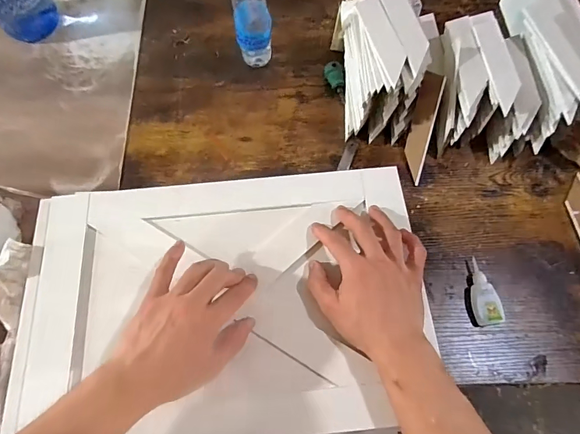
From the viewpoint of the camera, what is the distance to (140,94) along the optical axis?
2.360 ft

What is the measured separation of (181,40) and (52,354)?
0.631 meters

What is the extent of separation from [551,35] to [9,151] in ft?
3.013

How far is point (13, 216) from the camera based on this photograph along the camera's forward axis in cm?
58.4

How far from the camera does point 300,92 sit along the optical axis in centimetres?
72.0

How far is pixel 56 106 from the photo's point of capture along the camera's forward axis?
0.722m

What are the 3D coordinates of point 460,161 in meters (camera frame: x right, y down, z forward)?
(0.283, -0.092, 0.637)

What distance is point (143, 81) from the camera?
0.731 meters

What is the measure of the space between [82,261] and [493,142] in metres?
0.614

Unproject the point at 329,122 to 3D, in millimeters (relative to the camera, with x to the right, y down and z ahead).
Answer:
(71, -168, 687)

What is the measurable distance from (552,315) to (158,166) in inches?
25.77

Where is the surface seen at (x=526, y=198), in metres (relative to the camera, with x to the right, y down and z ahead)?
(0.376, -0.029, 0.609)

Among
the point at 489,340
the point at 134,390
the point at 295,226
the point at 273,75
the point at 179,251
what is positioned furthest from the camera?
the point at 273,75

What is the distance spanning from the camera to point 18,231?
1.921 feet

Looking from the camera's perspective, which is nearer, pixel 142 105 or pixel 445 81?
pixel 445 81

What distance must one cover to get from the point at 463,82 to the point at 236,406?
52.9 cm

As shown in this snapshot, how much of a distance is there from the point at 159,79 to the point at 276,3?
374 mm

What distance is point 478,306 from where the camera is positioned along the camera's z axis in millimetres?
534

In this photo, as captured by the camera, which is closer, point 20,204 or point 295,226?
point 295,226

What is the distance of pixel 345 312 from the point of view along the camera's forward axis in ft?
1.205

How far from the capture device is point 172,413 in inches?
14.27

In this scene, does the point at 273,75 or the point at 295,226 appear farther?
the point at 273,75

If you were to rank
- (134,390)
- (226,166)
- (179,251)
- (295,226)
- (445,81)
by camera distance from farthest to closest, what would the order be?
(226,166) > (445,81) > (295,226) > (179,251) > (134,390)
